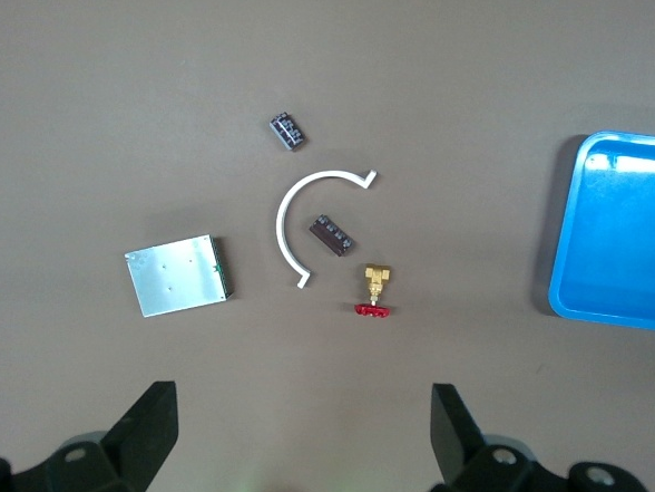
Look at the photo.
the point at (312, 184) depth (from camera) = 631 mm.
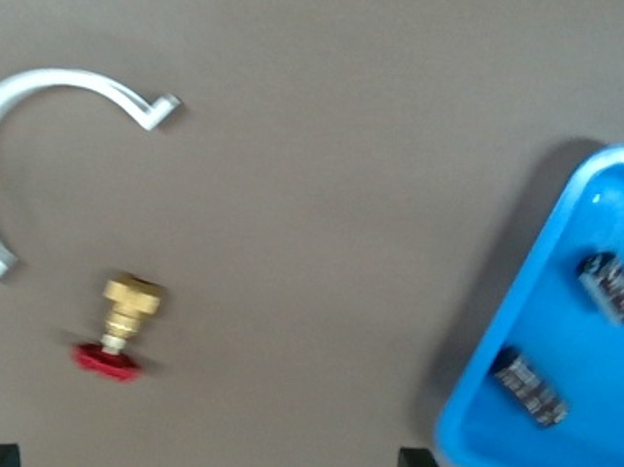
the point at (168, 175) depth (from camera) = 459 mm.
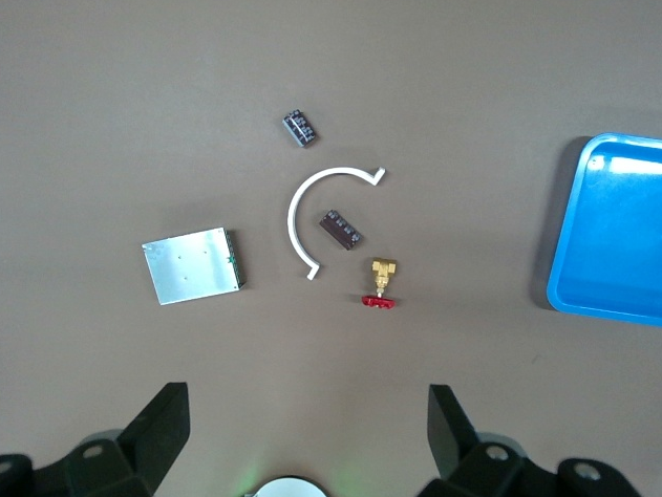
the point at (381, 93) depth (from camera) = 591 mm.
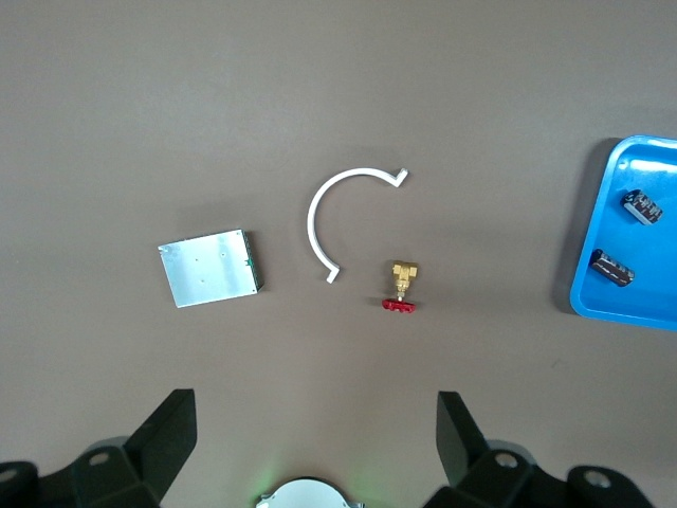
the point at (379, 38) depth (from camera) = 561 mm.
